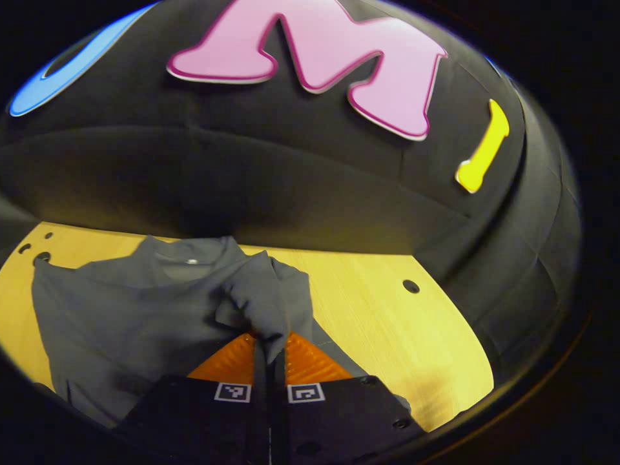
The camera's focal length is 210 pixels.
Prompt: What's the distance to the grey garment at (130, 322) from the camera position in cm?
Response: 15.9 cm

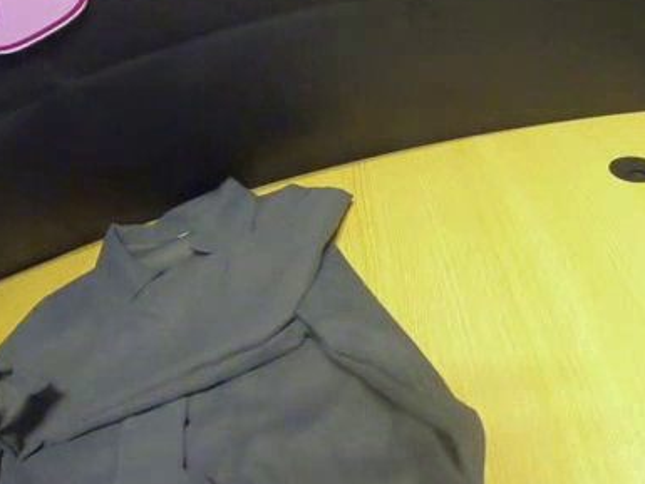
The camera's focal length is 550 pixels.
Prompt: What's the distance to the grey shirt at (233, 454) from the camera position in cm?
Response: 33.0 cm

